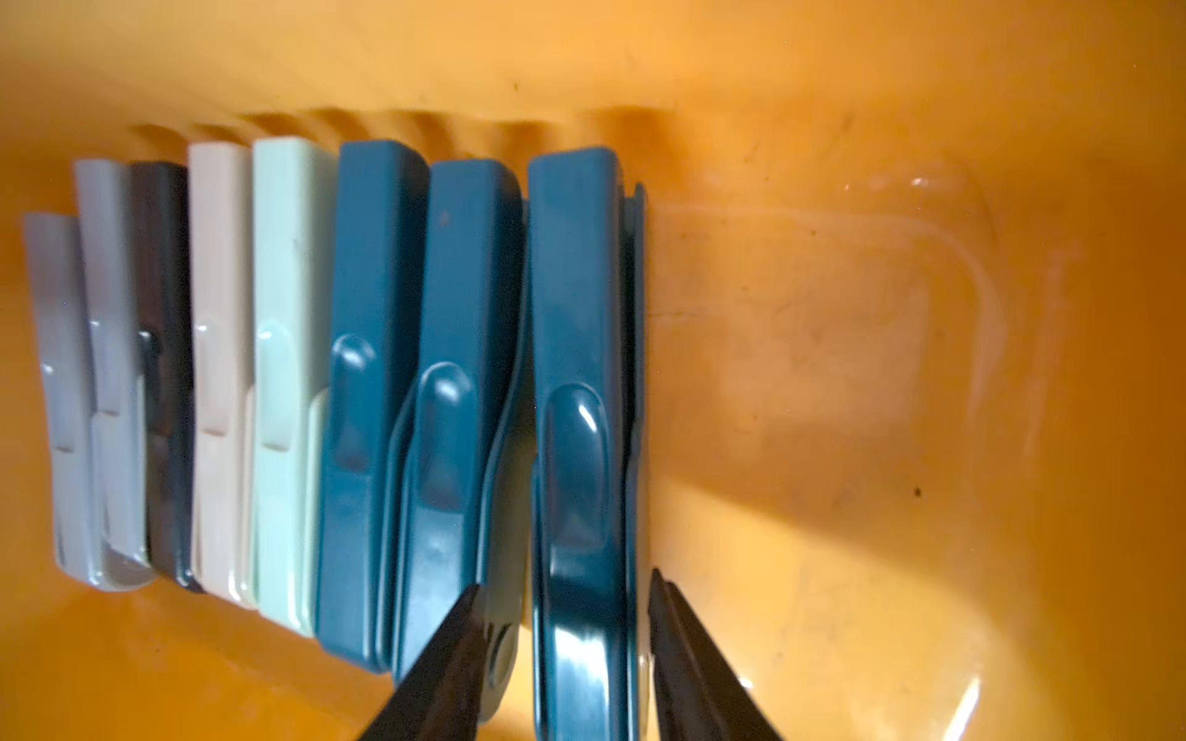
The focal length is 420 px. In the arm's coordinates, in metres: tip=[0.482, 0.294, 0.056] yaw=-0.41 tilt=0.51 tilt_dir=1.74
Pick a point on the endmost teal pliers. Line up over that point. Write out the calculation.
Endmost teal pliers: at (578, 289)
Spot straight below the gripper: (581, 606)
Error right in the picture ≈ 0.000 m
Error up in the picture ≈ 0.067 m
Picture right, in the arm's axes = (cos(yaw), sin(yaw)) = (cos(-0.41), sin(-0.41)) = (0.917, -0.399)
Picture up, in the arm's axes = (-sin(yaw), cos(yaw)) = (0.399, 0.917)
Move = error right · picture right + error up · picture up = 0.000 · (0.917, -0.399) + 0.067 · (0.399, 0.917) = (0.027, 0.061) m
New position = tip + move = (0.482, 0.294) + (0.027, 0.061) = (0.509, 0.355) m
Length of the move = √(0.027² + 0.061²) = 0.067 m
Lined up before the move (within 0.02 m)? 0.067 ≥ 0.02, so no
